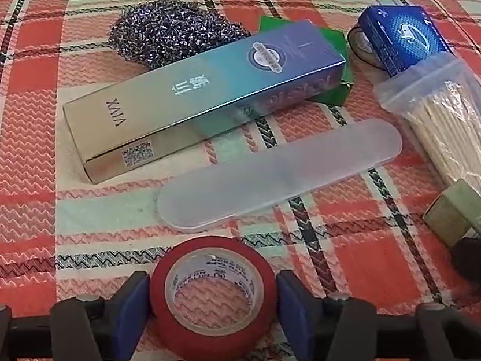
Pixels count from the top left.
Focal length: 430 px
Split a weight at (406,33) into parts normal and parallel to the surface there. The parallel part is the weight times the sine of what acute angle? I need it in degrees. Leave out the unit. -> 18
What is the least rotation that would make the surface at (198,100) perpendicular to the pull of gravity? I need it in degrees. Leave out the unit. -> 14
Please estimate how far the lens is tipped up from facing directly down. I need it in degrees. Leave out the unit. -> 40
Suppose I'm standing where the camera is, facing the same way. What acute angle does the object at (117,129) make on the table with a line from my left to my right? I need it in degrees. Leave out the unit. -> 28
